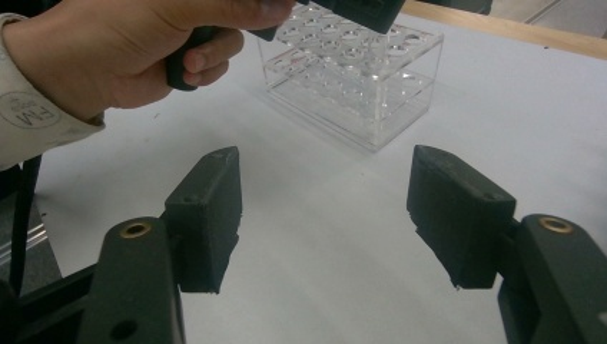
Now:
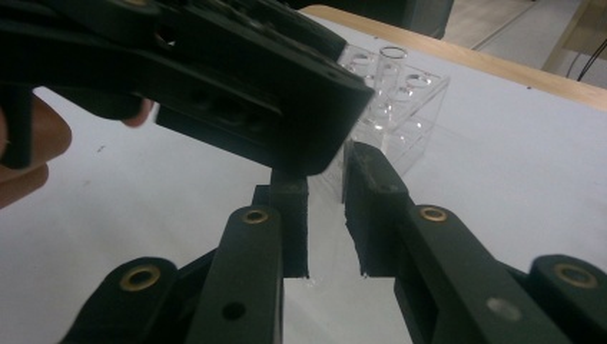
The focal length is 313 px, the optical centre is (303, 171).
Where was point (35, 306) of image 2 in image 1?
[114, 221]
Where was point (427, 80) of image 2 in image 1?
[424, 39]
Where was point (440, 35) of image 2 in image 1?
[486, 11]
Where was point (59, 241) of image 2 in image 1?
[128, 180]
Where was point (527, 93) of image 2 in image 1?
[542, 53]
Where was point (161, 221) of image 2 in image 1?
hidden
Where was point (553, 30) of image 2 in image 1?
out of view
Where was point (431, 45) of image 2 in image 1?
[453, 16]
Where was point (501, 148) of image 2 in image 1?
[506, 103]
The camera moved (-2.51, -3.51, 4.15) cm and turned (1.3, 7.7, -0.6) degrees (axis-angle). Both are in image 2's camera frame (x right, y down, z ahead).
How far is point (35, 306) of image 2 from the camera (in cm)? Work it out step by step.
Match in image 1: (114, 221)
Lens distortion: small
Corrected for the turn = (114, 221) rotated by (-1.3, -7.7, 0.6) degrees = (50, 231)
Disparity in y = 231 - 306 = -75 px
Pixels from centre = 231 - 171 = 60 px
Depth = (focal length × move down - pixels from centre × move ahead) / disparity = (313 × (-3.51) - 60 × 4.15) / (-75) = (-1098.63 - 249) / (-75) = -1347.63 / (-75) = 18.0 cm
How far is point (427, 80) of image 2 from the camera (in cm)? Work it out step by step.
Match in image 1: (424, 39)
Lens distortion: small
Corrected for the turn = (424, 39) rotated by (-1.3, -7.7, 0.6) degrees = (378, 53)
Disparity in x = 378 - 427 = -49 px
Pixels from centre = 378 - 303 = 75 px
Depth = (focal length × move right - pixels from centre × move ahead) / disparity = (313 × (-2.51) - 75 × 4.15) / (-49) = (-785.63 - 311.25) / (-49) = -1096.88 / (-49) = 22.4 cm
